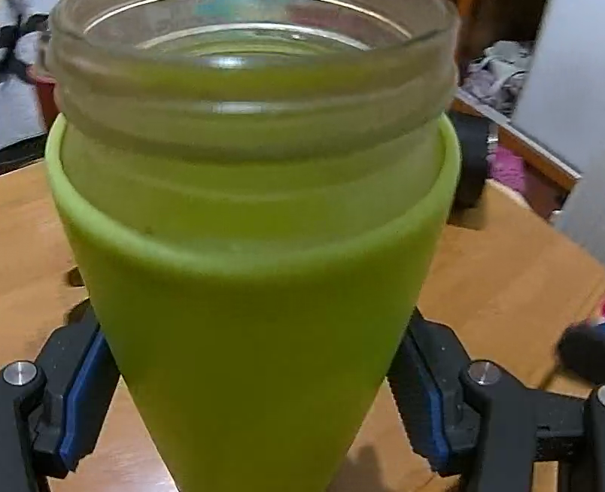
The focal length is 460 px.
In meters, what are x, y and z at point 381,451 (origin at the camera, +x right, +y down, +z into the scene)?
(0.037, 0.093, 0.191)

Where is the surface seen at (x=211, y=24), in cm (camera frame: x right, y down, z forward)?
(-1.5, -3.6, 6.9)

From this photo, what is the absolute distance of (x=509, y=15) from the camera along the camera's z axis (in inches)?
60.06

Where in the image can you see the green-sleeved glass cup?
(254, 251)

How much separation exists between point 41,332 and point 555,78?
4.967 ft

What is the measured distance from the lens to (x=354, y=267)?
0.173 ft

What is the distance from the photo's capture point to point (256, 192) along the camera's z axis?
0.046 m

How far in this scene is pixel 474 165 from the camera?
27.4 cm

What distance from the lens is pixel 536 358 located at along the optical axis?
9.18 inches

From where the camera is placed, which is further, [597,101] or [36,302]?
[597,101]

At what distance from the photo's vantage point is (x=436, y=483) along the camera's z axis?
181 mm

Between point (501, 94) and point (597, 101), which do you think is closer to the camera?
point (597, 101)

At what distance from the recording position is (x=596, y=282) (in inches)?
10.88

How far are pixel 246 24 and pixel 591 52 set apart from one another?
57.32 inches

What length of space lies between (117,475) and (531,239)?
0.288m

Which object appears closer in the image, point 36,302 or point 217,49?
point 217,49

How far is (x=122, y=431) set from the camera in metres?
0.184

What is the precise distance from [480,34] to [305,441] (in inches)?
68.77
